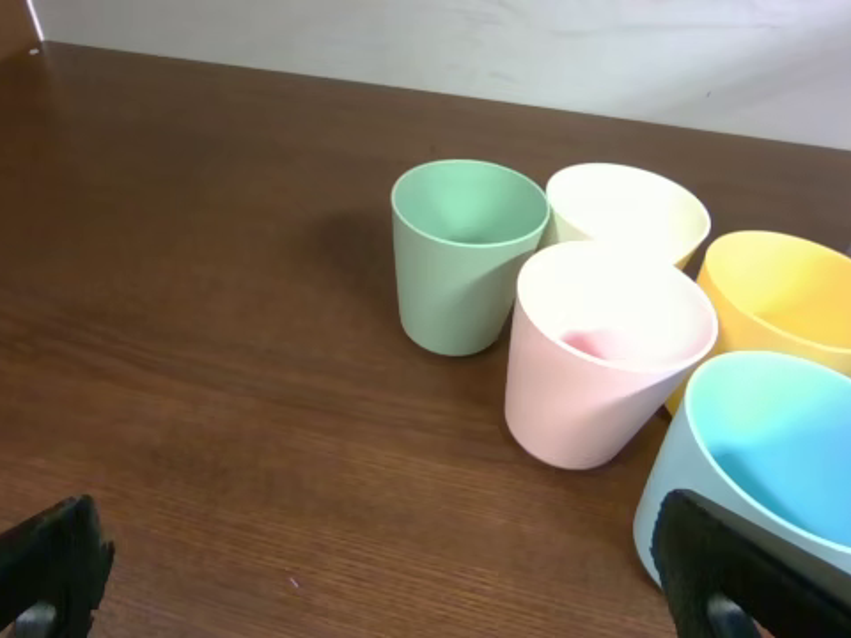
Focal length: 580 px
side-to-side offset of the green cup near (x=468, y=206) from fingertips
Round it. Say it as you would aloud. Right four centimetres
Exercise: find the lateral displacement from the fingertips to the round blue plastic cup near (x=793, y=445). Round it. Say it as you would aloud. Right sixteen centimetres
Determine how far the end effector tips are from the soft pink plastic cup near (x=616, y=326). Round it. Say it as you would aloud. Twenty-one centimetres
